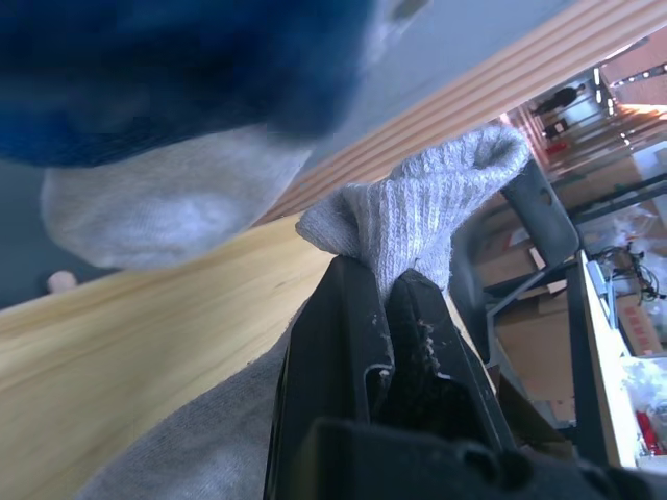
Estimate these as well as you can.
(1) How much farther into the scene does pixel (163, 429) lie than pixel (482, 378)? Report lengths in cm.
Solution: approx. 3.9cm
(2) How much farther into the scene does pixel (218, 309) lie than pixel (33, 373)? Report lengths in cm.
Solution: approx. 9.1cm
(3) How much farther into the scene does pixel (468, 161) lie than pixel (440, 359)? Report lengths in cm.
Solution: approx. 3.1cm
